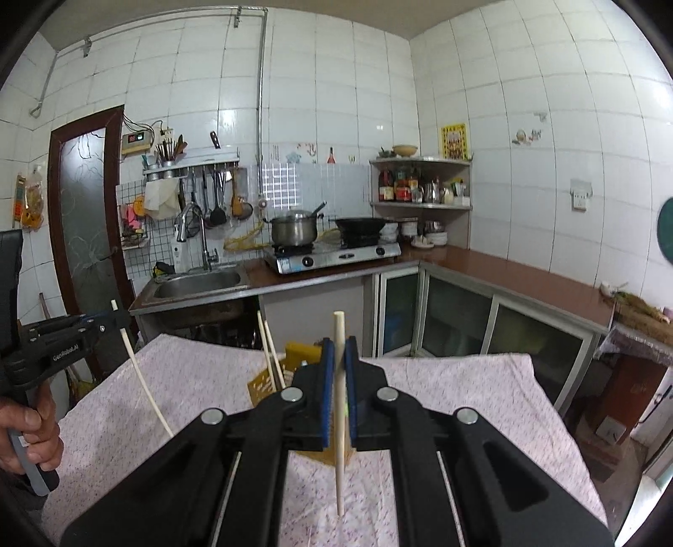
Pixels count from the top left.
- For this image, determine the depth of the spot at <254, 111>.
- 135.0 centimeters
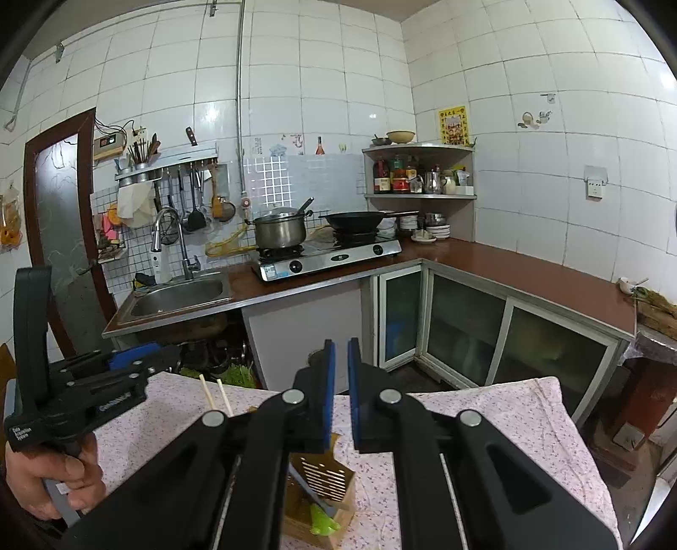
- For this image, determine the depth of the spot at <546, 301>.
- 72.6 centimeters
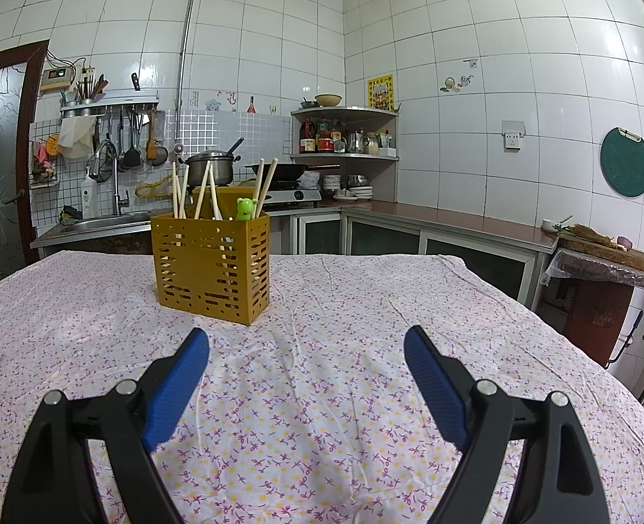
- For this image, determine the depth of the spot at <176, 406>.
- 7.6 centimeters
